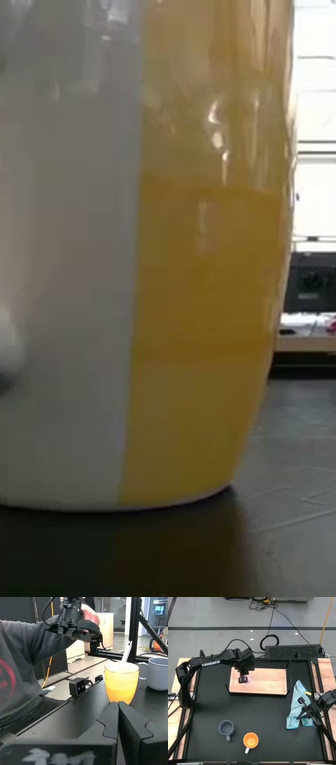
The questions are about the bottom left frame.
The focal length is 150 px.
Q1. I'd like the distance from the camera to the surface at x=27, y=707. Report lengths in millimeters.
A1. 701 millimeters or so.

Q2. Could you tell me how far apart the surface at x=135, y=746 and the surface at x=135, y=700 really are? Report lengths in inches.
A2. It comes to 14.8 inches.

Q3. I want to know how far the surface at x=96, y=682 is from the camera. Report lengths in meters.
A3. Its depth is about 0.542 meters.

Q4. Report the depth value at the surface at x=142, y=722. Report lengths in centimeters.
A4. About 6.8 centimeters from the camera.

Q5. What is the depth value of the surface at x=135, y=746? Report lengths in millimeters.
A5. That's 63 millimeters.

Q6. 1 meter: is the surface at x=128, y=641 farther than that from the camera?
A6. No.

